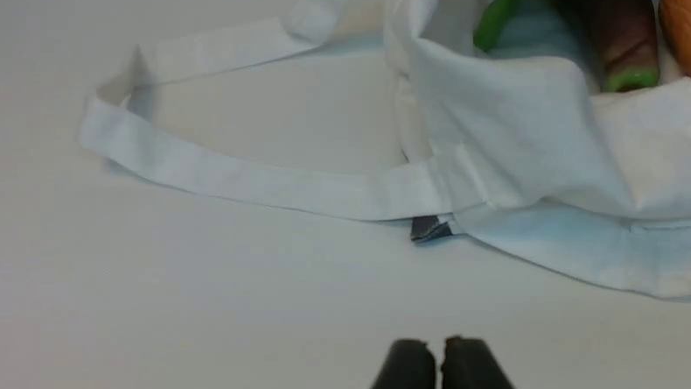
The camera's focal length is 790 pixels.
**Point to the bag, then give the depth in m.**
x=645, y=166, 0.268 meters

